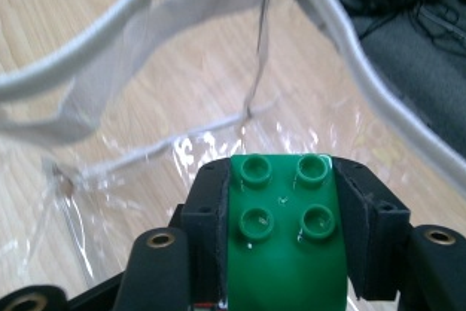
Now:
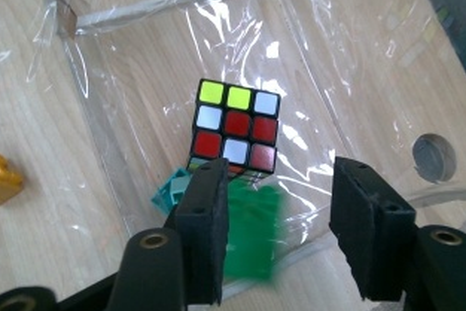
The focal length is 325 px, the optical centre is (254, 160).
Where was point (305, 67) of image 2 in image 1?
hidden
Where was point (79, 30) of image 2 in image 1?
[76, 189]
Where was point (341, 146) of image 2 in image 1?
hidden
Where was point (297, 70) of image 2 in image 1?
hidden
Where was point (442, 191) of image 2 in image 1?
hidden
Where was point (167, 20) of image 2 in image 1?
[157, 166]
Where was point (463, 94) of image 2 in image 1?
[440, 185]
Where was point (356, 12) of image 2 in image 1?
[325, 128]
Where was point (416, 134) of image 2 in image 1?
hidden
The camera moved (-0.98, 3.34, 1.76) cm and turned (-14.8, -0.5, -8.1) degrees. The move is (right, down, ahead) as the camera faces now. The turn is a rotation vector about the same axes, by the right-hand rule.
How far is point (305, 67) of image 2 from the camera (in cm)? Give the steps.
In image 1: hidden, so can't triangulate
Depth by eye ≈ 30.0 cm
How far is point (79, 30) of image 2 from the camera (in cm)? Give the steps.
In image 1: (76, 189)
Lens distortion: small
Corrected for the turn = (76, 189) rotated by (14.8, 0.5, 8.1) degrees = (80, 79)
Disparity in y = 79 − 30 = 49 px
Pixels from centre = 79 − 160 = -81 px
Depth = (focal length × move down − pixels from centre × move ahead) ÷ disparity = (325 × 3.34 − (-81) × 1.76) ÷ 49 = (1085.5 − (-142.56)) ÷ 49 = 1228.06 ÷ 49 = 25.1 cm
